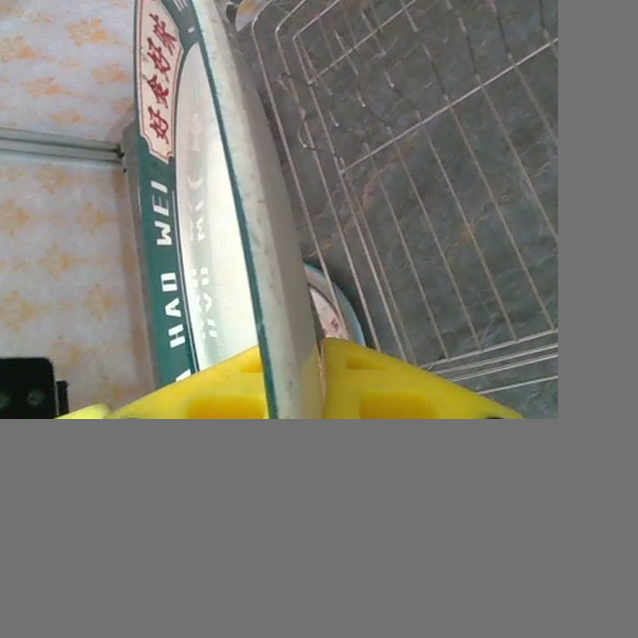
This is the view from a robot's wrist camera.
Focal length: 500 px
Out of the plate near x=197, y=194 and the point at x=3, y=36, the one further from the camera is the point at x=3, y=36.
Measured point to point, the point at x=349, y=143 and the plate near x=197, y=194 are 35.7 cm apart.
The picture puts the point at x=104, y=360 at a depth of 81.7 cm.
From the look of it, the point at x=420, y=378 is 7.5 cm from the camera.
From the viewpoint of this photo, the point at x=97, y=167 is 90.8 cm away.
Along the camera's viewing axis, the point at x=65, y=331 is 79.0 cm out.
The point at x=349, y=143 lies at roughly 51.8 cm from the camera.
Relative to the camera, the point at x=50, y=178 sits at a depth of 84.4 cm.
